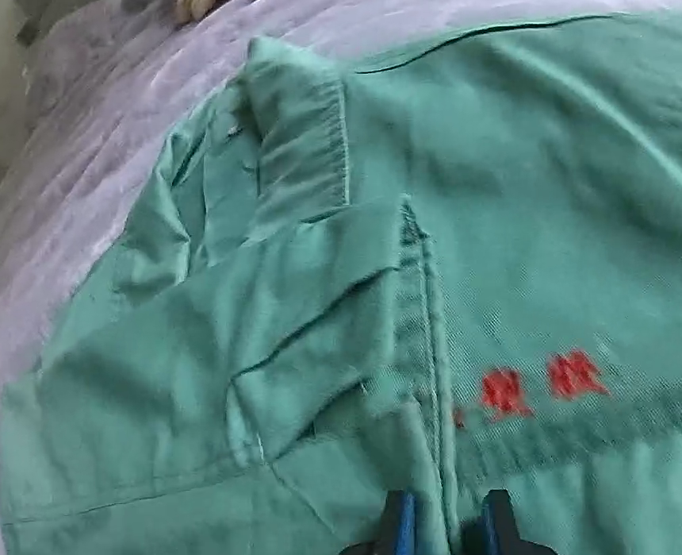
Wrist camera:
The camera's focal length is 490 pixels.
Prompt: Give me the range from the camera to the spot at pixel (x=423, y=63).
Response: Roughly 19.9cm.

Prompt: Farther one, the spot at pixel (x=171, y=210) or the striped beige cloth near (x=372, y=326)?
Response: I don't see a striped beige cloth.

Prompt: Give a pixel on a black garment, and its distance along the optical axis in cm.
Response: I can't see the black garment here.

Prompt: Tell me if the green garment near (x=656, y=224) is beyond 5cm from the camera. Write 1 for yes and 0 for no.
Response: 1

